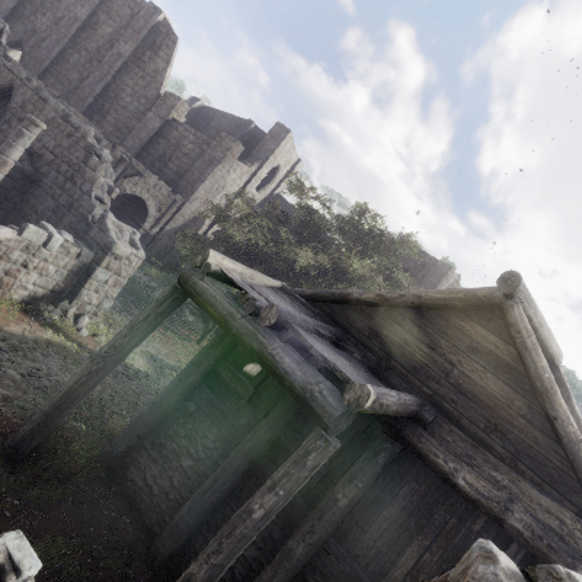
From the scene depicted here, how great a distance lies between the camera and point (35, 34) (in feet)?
124

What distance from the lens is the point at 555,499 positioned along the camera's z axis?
257 inches

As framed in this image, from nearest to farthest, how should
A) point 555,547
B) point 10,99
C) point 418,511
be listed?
point 555,547, point 418,511, point 10,99

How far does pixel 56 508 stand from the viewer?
29.0 ft

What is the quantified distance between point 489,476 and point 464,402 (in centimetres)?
134

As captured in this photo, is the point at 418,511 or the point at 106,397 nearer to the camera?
the point at 418,511

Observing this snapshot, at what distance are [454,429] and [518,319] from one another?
226cm

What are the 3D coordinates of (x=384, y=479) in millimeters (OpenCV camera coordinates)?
(1695, 3396, 7897)

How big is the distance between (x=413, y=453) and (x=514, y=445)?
1.73m

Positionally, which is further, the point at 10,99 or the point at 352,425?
the point at 10,99

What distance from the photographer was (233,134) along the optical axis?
43.7 meters

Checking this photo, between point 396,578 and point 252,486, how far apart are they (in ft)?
10.7

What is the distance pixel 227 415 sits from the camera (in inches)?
394

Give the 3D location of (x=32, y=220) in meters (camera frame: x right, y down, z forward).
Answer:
(-9.09, -2.38, 18.64)

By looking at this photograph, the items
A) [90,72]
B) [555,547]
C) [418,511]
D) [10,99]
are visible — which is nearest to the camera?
[555,547]

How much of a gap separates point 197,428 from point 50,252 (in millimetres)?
8191

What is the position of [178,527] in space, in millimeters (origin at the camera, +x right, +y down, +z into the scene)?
(-2137, 4617, 9002)

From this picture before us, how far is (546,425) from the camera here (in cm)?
698

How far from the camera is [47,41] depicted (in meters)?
37.0

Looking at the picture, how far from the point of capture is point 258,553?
8.31 metres

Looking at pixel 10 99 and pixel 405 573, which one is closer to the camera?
pixel 405 573

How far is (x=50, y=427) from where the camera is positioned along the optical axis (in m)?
9.36

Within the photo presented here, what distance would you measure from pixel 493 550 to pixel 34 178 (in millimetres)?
20291
